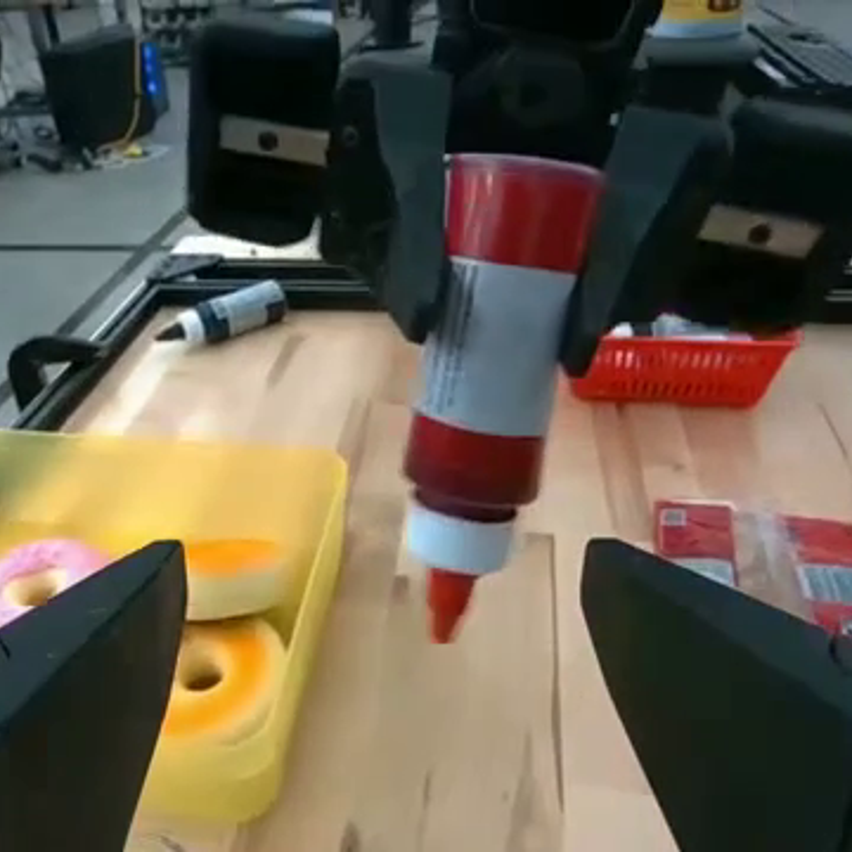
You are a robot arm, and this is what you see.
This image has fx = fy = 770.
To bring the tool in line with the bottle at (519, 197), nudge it right.
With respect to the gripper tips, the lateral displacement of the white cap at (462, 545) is twenty-three millimetres to the right.
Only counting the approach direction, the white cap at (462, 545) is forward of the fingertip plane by sixty-five millimetres.
